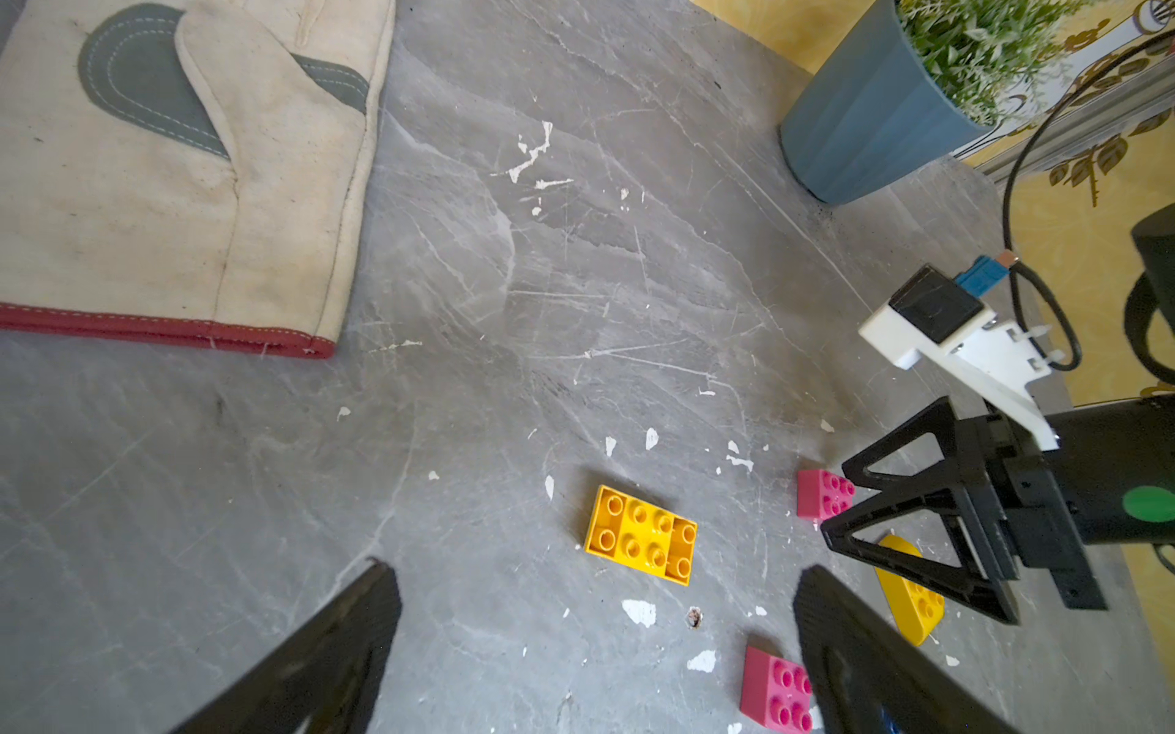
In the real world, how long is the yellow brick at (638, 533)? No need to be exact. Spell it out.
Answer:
Six centimetres
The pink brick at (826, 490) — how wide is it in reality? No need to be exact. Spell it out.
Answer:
Four centimetres
